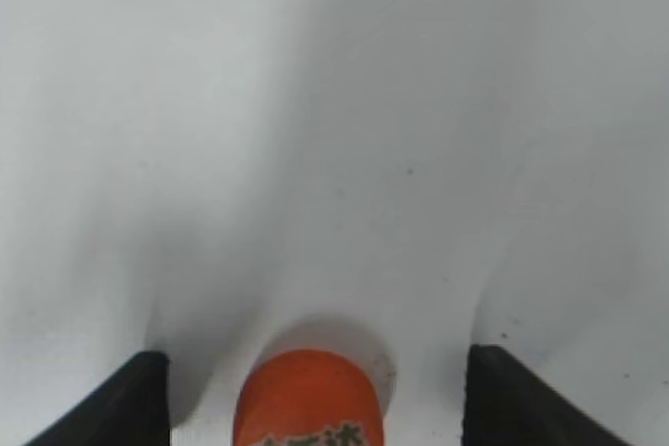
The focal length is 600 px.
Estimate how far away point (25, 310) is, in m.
0.116
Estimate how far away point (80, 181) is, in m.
0.108
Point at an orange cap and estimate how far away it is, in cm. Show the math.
Pixel: (308, 426)
Edge pixels: (234, 431), (383, 431)
Size in the image = 383 - 234 = 149 px
Physical size ≈ 2.6 cm
Depth = focal length · physical size / size in the image = 600 · 2.6 / 149 = 10.5 cm
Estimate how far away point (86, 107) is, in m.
0.104
